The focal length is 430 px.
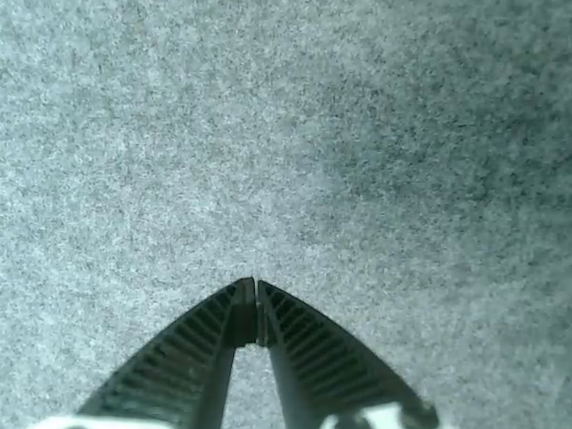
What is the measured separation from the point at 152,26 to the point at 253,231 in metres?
0.091

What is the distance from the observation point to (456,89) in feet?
0.525

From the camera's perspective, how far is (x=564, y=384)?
0.582 feet

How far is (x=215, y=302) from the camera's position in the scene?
119 millimetres

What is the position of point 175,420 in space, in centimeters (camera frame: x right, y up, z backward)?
(-2.0, -3.7, -7.7)

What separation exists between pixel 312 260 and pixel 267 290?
0.182 feet

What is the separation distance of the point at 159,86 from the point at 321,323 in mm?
118

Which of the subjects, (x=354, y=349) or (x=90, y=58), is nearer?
(x=354, y=349)

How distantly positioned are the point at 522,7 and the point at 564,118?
0.140 feet

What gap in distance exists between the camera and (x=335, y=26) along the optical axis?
0.526 ft

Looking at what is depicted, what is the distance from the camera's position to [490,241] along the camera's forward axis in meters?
0.170

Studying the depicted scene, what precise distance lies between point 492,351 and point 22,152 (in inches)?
8.58

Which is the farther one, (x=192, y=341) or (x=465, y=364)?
(x=465, y=364)

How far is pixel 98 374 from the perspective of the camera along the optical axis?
20.6cm

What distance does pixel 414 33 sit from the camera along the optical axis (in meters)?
0.158

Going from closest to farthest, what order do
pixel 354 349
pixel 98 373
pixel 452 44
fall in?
pixel 354 349 → pixel 452 44 → pixel 98 373

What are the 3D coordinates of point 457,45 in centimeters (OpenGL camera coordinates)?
(6.2, 6.1, -15.7)

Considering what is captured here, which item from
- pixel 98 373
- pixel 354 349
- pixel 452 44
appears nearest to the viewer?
pixel 354 349

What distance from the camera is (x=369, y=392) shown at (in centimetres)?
8.5

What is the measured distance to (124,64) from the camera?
17.3cm

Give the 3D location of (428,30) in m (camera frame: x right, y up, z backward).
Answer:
(0.052, 0.067, -0.157)

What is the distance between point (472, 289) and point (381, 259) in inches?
1.50

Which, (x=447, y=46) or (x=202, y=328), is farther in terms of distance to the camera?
(x=447, y=46)
